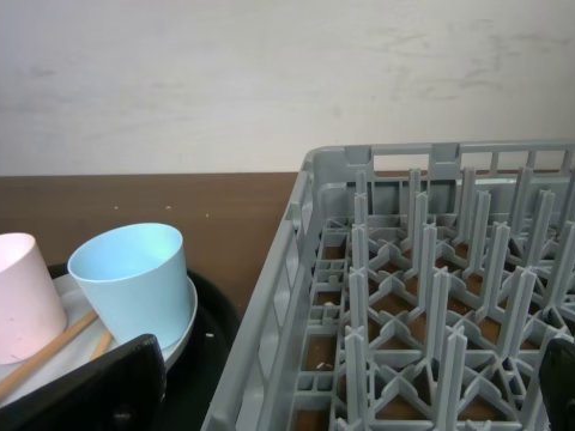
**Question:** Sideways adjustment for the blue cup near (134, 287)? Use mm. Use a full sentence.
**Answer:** With respect to the gripper tips, the lateral displacement of the blue cup near (134, 287) is 145 mm to the left.

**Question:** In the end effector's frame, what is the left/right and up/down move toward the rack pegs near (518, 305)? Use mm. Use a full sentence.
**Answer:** In gripper coordinates, pointing the fingers straight at the rack pegs near (518, 305) calls for a shift of 115 mm to the right and 94 mm down.

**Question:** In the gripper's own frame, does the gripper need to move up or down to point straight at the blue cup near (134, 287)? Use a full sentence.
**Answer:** In the gripper's own frame, pointing straight at the blue cup near (134, 287) requires the gripper to move down.

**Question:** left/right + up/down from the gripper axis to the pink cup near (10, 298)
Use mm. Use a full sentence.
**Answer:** Aligning the claw with the pink cup near (10, 298) in the gripper's own frame takes 244 mm to the left and 100 mm down.

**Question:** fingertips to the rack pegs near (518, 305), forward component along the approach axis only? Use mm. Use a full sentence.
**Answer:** Along the gripper's pointing direction, the rack pegs near (518, 305) lies ahead of the fingertips by 141 mm.

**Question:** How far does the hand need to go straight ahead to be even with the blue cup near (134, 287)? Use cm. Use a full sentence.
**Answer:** The fingertips would draw level with the blue cup near (134, 287) after a forward move of 14.5 cm.

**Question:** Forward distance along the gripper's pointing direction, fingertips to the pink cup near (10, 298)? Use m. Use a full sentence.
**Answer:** The forward distance from the fingertips along the gripper's axis to the pink cup near (10, 298) is 0.154 m.

